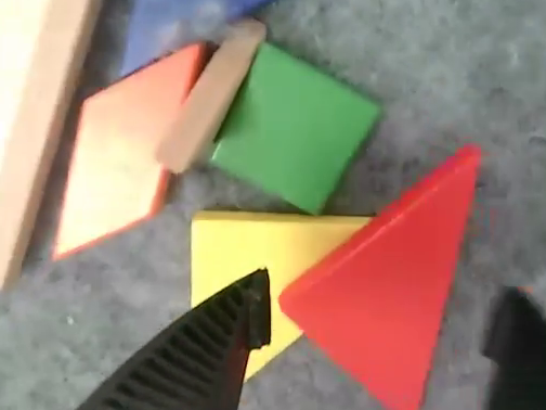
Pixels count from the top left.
Q: Okay, the point at <450, 402> versus the point at <459, 2>: which one's closer to the camera?
A: point at <459, 2>
Q: Tell me how far into the scene the red triangle seen at <397, 269> sits, measured from the camera. Give it in centimeters. Round it. Number only.
A: 13
Q: How far is the red triangle seen at <397, 269> from the point at <488, 197>? Give it in centimeters. Round it. Number only.
A: 4
Q: Report the point-to-point distance between the point at <138, 46> and the point at <450, 402>. Give it in centimeters. Round it. Number only.
A: 15
Q: Work out how far the point at <243, 94> is from the camera's viewpoint. Give it in centimeters. Round it. Number only.
A: 13
